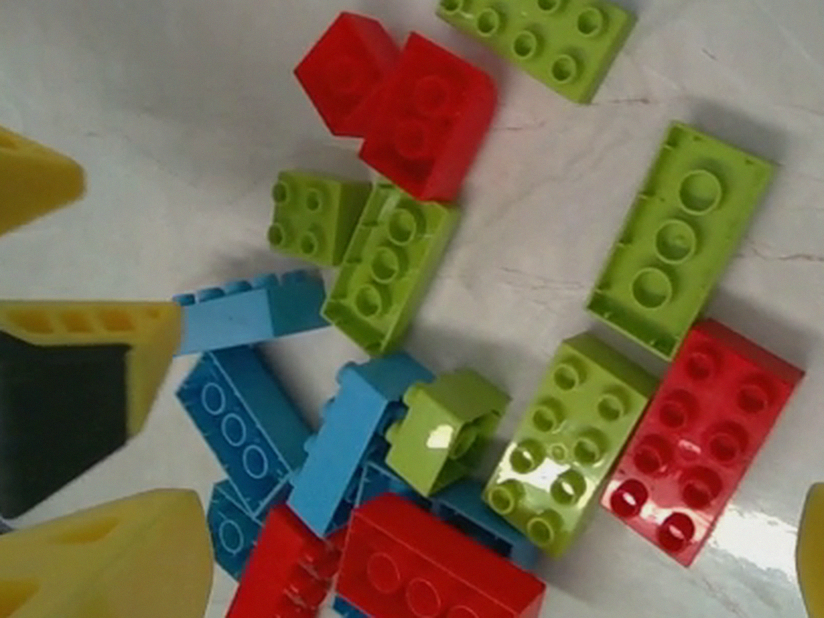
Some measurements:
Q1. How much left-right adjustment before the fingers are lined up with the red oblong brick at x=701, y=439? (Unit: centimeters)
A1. Right: 5.8cm.

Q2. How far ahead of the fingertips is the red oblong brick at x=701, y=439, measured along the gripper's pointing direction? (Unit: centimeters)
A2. 10.6cm.

